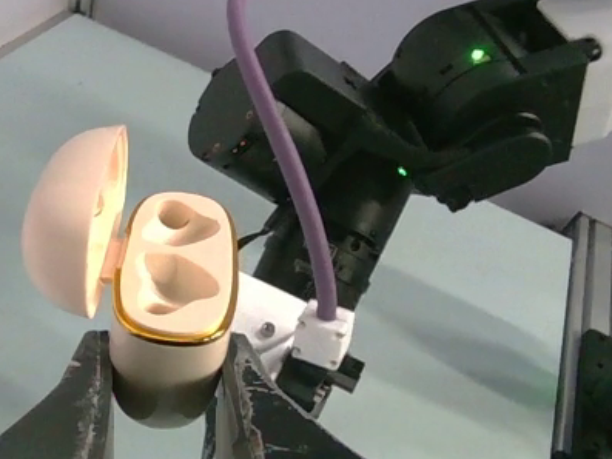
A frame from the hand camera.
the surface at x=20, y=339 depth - 19.8 in
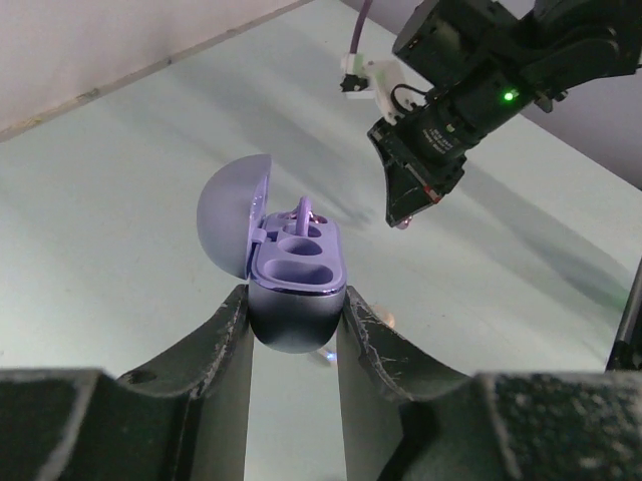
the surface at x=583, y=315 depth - 21.9 in
